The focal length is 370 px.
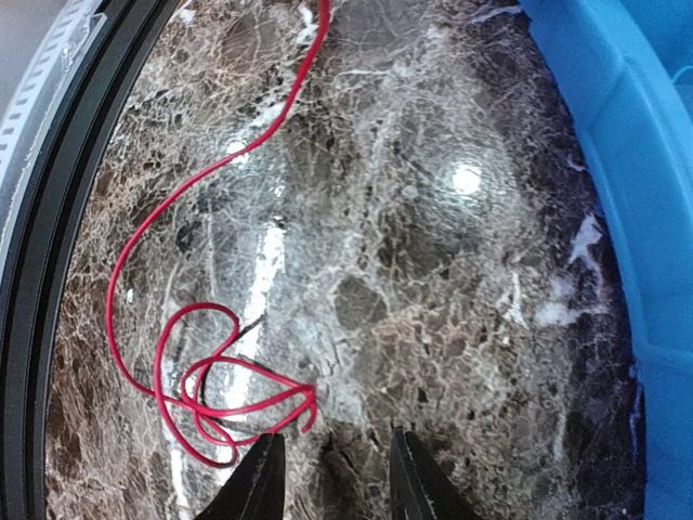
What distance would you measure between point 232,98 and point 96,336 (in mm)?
112

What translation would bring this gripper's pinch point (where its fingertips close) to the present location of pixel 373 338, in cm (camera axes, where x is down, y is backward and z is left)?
(-2.8, -2.0, -1.1)

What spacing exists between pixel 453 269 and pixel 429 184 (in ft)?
0.096

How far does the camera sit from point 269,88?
5.36 inches

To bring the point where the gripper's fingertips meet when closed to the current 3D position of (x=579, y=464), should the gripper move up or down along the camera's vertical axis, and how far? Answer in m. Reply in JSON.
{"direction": "down", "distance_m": 0.017}

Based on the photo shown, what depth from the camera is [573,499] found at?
0.301ft

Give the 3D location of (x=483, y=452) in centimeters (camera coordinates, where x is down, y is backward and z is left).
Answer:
(6.1, -10.1, -4.7)

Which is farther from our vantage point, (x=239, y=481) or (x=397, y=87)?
(x=397, y=87)

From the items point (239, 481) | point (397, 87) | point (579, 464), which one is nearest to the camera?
point (239, 481)

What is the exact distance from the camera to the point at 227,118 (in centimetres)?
13.6

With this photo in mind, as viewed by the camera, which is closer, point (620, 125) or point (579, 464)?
point (620, 125)

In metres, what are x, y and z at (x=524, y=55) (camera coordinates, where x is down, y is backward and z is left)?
(-0.084, -0.123, -0.077)

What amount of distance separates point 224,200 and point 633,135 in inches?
5.12

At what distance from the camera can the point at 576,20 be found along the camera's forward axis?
0.238 ft

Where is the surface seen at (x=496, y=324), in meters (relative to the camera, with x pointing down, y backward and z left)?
(0.020, -0.108, -0.050)

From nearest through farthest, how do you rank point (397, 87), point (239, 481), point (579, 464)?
point (239, 481)
point (579, 464)
point (397, 87)

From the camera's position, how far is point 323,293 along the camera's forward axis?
11.8 cm

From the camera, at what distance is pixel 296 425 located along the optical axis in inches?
4.40

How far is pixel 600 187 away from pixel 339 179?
3.31 inches

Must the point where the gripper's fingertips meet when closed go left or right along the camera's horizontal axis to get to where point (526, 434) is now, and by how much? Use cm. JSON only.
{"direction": "right", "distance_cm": 6.1}

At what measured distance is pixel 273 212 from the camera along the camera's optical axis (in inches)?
4.94

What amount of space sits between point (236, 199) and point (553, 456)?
0.465ft

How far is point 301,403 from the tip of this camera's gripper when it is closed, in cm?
2.3

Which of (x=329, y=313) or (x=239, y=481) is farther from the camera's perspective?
(x=329, y=313)

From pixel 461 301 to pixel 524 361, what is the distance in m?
0.029

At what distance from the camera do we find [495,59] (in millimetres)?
124

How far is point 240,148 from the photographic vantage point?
132mm
